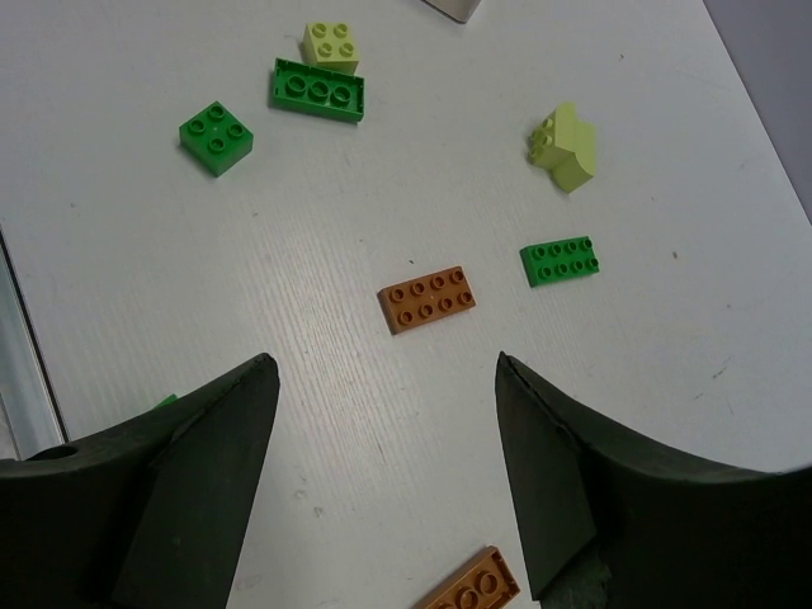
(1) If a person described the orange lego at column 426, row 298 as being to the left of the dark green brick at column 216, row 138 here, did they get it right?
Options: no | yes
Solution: no
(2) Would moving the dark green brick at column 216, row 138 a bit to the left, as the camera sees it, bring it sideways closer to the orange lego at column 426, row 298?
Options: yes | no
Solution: no
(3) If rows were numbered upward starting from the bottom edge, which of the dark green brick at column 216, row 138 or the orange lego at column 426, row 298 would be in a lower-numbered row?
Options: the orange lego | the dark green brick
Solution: the orange lego
